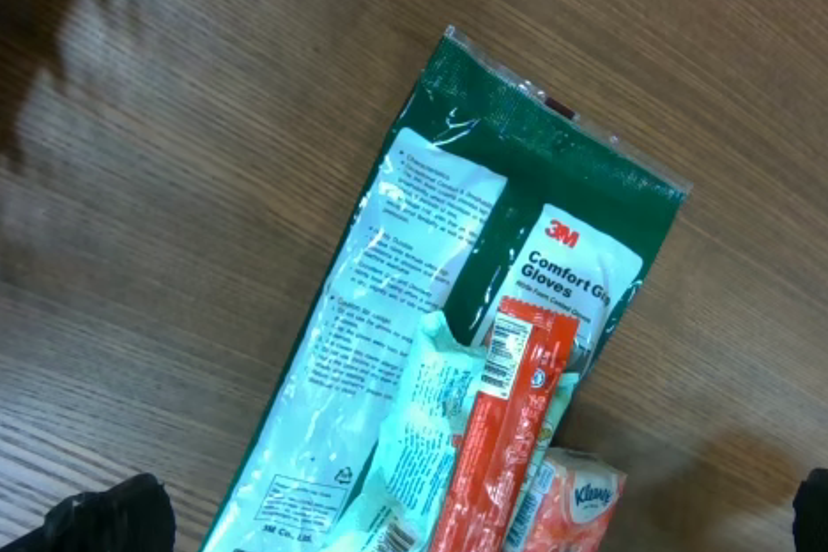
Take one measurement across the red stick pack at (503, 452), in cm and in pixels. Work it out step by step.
True span ~ 2.7 cm
Edge pixels: (464, 439), (528, 460)
Apparent span = sqrt((528 - 464)**2 + (460 - 439)**2) = 67 px
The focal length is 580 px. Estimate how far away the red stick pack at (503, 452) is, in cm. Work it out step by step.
Depth = focal length * true span / apparent span = 580 * 2.7 / 67 = 23.4 cm
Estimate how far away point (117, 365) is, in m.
0.238
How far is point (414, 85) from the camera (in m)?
0.244
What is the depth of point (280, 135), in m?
0.243
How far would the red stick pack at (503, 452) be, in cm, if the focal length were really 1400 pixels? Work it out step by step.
Depth = focal length * true span / apparent span = 1400 * 2.7 / 67 = 56.4 cm
